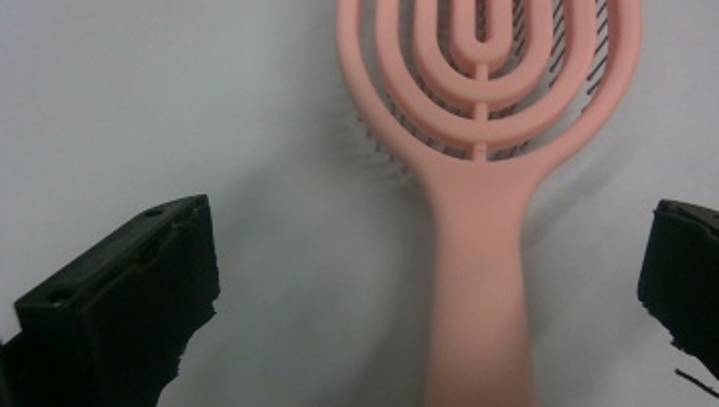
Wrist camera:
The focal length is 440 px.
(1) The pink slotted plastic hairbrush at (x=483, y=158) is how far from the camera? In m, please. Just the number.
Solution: 0.104
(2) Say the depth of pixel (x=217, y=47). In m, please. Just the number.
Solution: 0.149
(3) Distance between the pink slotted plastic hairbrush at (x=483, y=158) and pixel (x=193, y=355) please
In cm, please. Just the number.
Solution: 9.4
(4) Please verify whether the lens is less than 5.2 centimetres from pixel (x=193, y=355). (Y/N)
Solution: N
